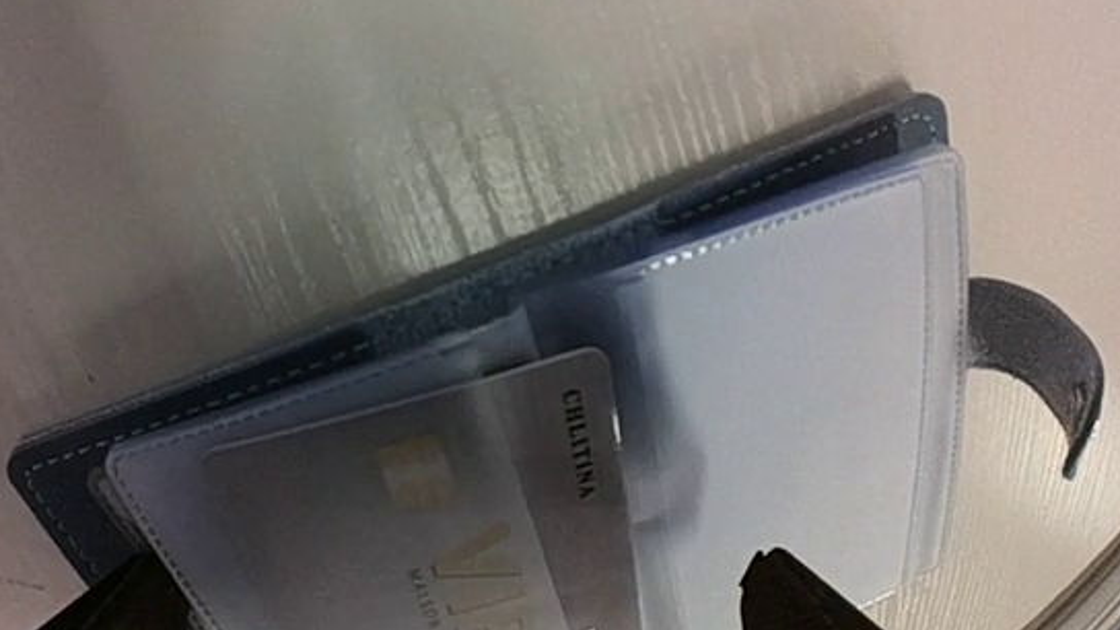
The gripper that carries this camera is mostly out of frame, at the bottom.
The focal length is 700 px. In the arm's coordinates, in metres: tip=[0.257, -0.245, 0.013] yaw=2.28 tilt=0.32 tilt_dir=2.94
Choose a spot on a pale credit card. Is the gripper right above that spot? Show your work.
Pale credit card: at (379, 526)
Going straight down, the gripper lands at: (449, 586)
Offset right in the picture ≈ -0.010 m
Offset up in the picture ≈ 0.013 m
Picture right, in the arm's axes = (cos(yaw), sin(yaw)) = (cos(2.28), sin(2.28)) = (-0.651, 0.759)
Picture up, in the arm's axes = (-sin(yaw), cos(yaw)) = (-0.759, -0.651)
Move = offset right · picture right + offset up · picture up = -0.010 · (-0.651, 0.759) + 0.013 · (-0.759, -0.651) = (-0.003, -0.016) m
Target = tip + move = (0.257, -0.245) + (-0.003, -0.016) = (0.254, -0.261) m
Distance to move = √((-0.003)² + (-0.016)²) = 0.016 m
Lined up (within 0.02 m)? 0.016 < 0.02, so yes
